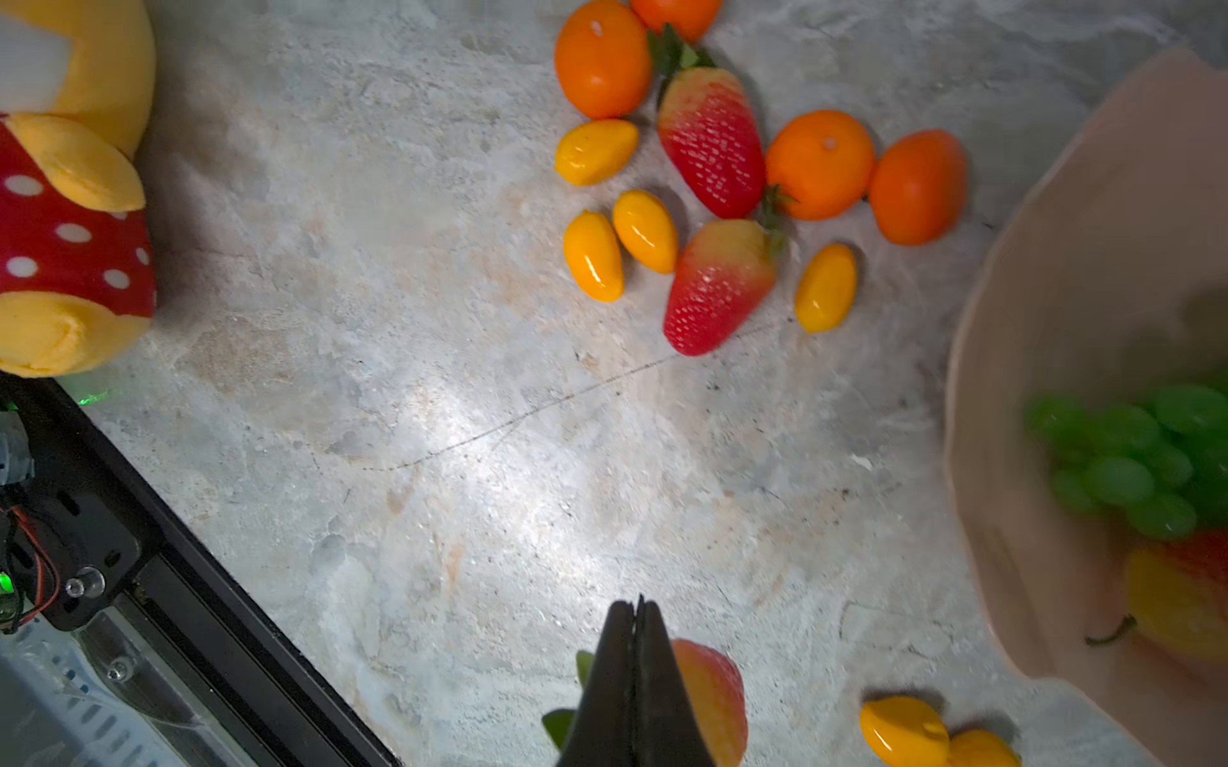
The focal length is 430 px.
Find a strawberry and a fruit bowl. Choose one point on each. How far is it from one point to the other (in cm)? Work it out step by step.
Strawberry: at (705, 118), depth ≈ 17.8 cm
Fruit bowl: at (1097, 307), depth ≈ 19.3 cm
Gap across the image ≈ 19.1 cm
Depth gap = 19.3 − 17.8 = 1.5 cm
Straight-line distance = √(gap across the image² + depth gap²) = √(19.1² + 1.5²) = 19.2 cm
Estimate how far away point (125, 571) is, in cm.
22.3
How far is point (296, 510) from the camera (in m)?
0.229
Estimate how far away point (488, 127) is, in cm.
21.0
